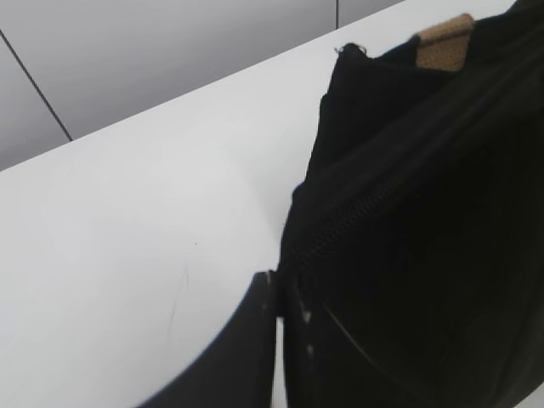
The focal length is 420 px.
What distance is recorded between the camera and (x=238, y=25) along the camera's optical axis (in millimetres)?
552

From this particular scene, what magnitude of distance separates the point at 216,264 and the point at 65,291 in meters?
0.119

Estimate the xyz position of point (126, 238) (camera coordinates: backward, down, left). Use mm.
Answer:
(-352, 39, 124)

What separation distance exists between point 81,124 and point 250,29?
252 millimetres

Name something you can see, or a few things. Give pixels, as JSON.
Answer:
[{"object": "fabric", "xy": [408, 256]}]

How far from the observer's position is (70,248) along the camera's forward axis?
1.158 feet

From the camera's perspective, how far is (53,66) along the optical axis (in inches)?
18.46

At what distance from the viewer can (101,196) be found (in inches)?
15.19

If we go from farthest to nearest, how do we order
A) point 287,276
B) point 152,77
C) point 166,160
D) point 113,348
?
point 152,77 > point 166,160 > point 113,348 > point 287,276

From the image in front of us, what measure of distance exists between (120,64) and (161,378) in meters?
0.377

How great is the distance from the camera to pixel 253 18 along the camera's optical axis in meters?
0.556

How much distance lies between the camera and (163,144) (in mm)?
422

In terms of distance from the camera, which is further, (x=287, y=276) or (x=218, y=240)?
(x=218, y=240)

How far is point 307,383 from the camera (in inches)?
2.68

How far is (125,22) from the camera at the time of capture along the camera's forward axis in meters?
0.480

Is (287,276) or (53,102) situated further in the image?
(53,102)

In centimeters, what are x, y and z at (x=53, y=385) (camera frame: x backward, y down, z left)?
(-28.2, 13.0, 14.8)

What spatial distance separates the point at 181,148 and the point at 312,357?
0.361 m
